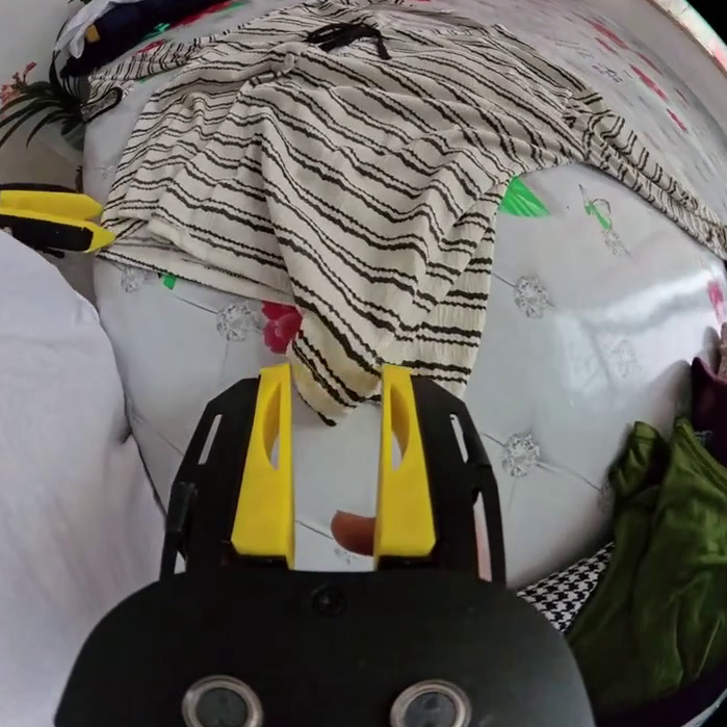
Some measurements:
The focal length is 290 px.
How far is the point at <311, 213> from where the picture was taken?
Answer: 26.5 cm
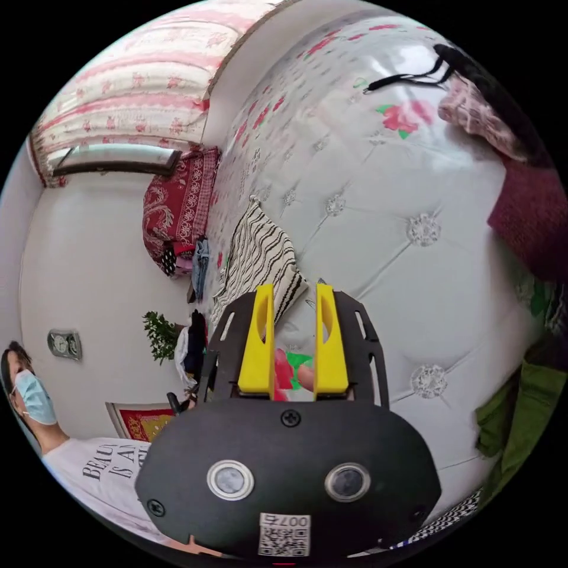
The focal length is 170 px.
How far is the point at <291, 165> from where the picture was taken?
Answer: 39.7 cm
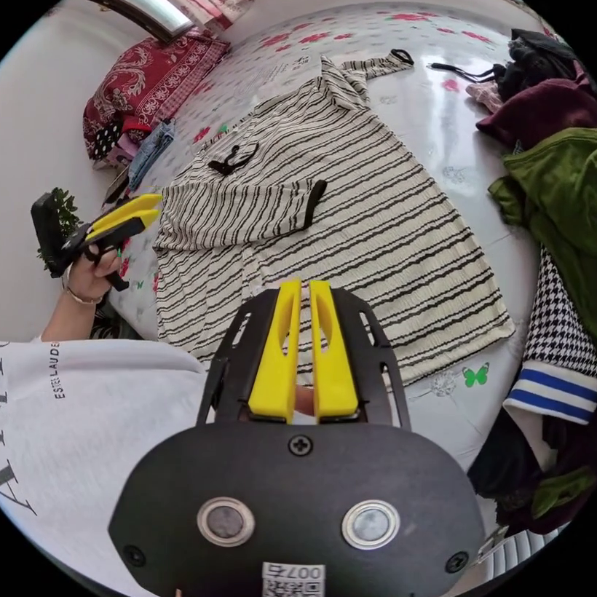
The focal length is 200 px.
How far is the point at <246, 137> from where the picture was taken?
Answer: 50.9 cm
